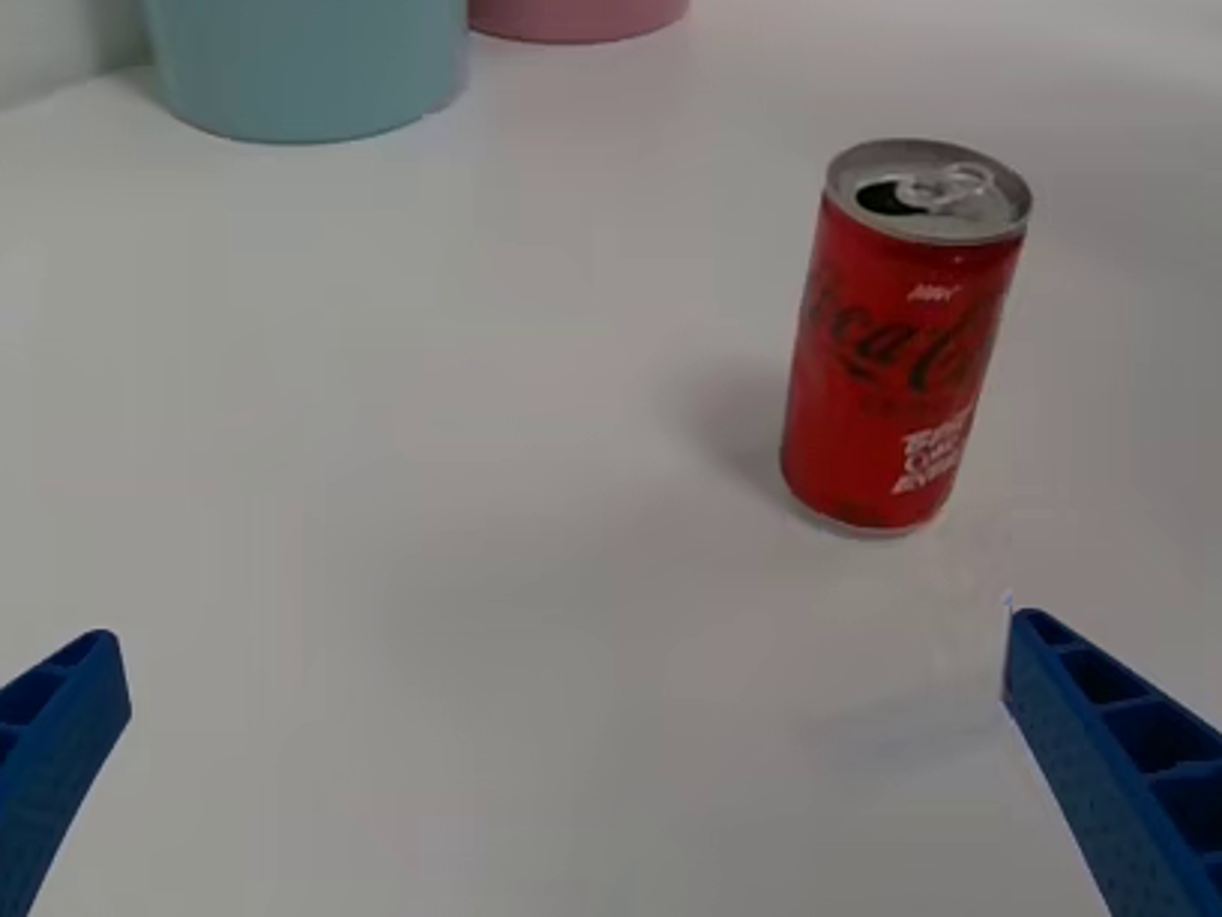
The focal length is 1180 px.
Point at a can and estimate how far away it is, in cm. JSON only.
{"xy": [909, 280], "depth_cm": 28.9}
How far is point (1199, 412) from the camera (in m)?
0.389
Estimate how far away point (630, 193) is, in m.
0.506
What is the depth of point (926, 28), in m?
0.661
